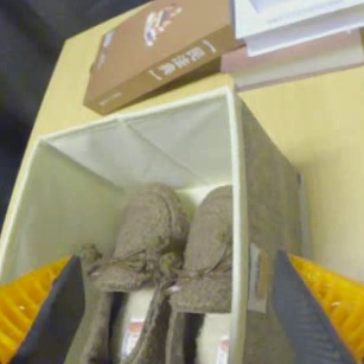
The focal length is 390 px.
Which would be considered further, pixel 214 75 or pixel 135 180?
pixel 214 75

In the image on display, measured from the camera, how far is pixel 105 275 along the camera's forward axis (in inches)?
12.39

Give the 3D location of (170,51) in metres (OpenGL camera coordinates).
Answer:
(-0.015, 0.180, -0.447)

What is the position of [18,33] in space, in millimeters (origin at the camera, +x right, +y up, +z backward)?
(-409, 404, -833)

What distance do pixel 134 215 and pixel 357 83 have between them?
27.6cm

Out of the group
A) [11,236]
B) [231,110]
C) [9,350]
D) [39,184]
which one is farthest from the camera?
[39,184]

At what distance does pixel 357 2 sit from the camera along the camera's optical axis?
1.055 feet

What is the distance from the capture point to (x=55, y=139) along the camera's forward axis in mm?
328

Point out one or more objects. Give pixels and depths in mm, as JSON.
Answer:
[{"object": "storage box", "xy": [265, 196], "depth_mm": 240}]

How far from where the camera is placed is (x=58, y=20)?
894mm

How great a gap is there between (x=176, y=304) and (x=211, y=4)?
1.284 feet

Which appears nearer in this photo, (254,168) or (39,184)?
(254,168)

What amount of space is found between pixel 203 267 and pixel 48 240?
0.14 meters

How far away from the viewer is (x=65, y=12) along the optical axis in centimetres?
87.2

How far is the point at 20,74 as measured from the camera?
85.2 centimetres

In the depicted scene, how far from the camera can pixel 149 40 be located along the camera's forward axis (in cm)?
49.6

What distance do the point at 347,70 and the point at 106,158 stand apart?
0.28 m

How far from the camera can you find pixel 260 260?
0.20 m
